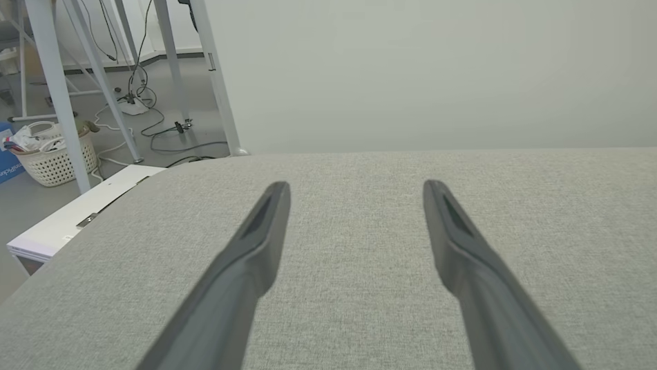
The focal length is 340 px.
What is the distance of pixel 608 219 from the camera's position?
0.288 meters

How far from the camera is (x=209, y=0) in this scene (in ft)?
1.985

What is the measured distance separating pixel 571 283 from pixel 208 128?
159.2cm

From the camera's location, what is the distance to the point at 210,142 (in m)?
1.469

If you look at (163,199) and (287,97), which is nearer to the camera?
(163,199)

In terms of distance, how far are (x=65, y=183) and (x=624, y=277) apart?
5.351 ft

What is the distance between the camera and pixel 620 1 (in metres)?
0.480

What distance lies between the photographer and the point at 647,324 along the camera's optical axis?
20.7cm

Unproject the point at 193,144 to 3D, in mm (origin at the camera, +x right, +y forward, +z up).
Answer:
(-584, 1474, 177)

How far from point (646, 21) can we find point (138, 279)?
2.567 feet

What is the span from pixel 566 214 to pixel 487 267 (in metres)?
0.290

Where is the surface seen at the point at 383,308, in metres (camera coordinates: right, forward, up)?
(0.039, 0.243, -0.087)

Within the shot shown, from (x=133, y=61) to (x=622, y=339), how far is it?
9.563 feet

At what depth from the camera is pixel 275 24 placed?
60.6 cm

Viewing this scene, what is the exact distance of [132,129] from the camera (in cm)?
168.7

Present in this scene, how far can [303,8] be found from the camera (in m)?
0.581

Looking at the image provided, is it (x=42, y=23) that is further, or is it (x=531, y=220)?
(x=42, y=23)

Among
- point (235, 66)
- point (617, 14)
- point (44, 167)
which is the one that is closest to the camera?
point (617, 14)

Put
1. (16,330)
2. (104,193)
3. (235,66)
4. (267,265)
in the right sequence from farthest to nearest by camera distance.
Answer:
(104,193) → (235,66) → (16,330) → (267,265)

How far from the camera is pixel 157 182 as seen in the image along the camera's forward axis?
0.470 meters

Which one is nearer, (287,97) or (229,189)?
(229,189)

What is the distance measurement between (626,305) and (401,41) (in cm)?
50.0

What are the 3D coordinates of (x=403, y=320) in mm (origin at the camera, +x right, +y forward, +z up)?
(52, 234, -93)
